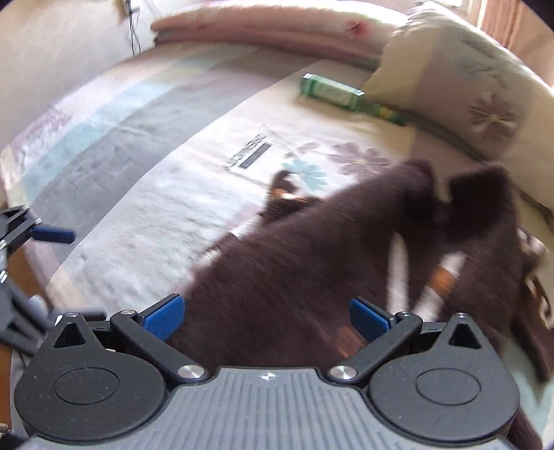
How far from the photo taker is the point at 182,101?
0.511 m

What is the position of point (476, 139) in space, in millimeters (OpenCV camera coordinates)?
(434, -201, 384)

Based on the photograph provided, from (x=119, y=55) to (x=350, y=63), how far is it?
4.911ft

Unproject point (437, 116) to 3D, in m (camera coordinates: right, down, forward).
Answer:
(0.359, -0.253, 0.422)

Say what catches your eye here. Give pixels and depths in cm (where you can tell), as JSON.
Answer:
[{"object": "rolled pink quilt", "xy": [260, 27], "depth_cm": 69.3}, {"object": "sweater", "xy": [311, 270]}]

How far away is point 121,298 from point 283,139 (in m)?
0.343

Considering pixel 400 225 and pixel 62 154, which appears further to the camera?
pixel 62 154

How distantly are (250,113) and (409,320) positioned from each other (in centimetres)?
48.2

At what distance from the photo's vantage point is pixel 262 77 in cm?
58.0

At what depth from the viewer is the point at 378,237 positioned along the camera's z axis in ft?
0.849

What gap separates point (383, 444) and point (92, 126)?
2.361 ft

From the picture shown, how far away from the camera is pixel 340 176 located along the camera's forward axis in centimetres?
36.6

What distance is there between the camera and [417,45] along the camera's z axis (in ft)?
1.236

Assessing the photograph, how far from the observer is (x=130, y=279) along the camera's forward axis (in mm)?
272

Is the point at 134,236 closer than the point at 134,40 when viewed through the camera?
Yes

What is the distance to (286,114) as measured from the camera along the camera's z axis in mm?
464

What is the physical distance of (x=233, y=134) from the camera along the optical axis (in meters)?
0.425

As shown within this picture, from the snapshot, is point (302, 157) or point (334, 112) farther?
point (334, 112)
